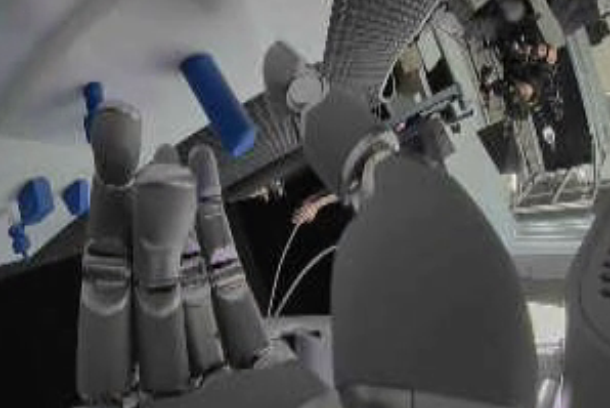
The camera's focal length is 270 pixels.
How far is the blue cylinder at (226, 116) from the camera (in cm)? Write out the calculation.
Physical size ~ 4.8 cm
Edge pixels: (190, 55), (247, 150)
Size in the image = sqrt((247 - 190)**2 + (150 - 55)**2) = 111 px
Depth = focal length * physical size / size in the image = 270 * 4.8 / 111 = 11.7 cm
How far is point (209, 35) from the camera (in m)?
0.118
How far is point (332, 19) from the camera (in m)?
0.173
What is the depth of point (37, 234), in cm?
21.6
